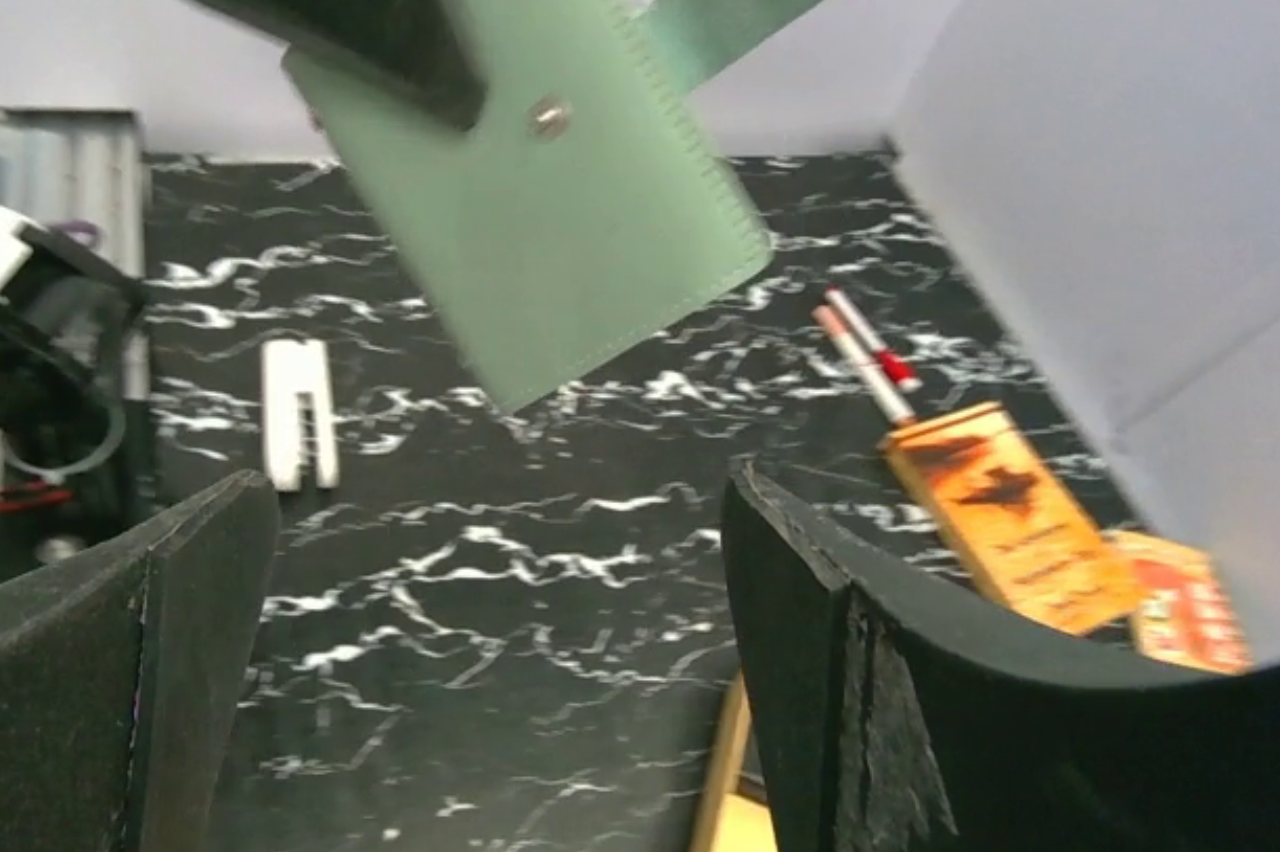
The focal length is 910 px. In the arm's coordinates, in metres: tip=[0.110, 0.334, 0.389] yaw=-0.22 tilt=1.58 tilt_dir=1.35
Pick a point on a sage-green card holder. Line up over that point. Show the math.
Sage-green card holder: pixel (568, 218)
Going straight down, the gripper lands: below the image
Gap right in the image ≈ 0.014 m
Gap up in the image ≈ 0.074 m
Image right, in the arm's axes = (cos(yaw), sin(yaw)) = (cos(-0.22), sin(-0.22)) = (0.976, -0.218)
Image up, in the arm's axes = (-sin(yaw), cos(yaw)) = (0.218, 0.976)
Move = gap right × image right + gap up × image up = 0.014 × (0.976, -0.218) + 0.074 × (0.218, 0.976) = (0.030, 0.069) m
Target = tip + move = (0.110, 0.334) + (0.030, 0.069) = (0.140, 0.403) m
Length of the move = √(0.030² + 0.069²) = 0.075 m
Lined up before moving (within 0.02 m)? 0.075 ≥ 0.02, so no
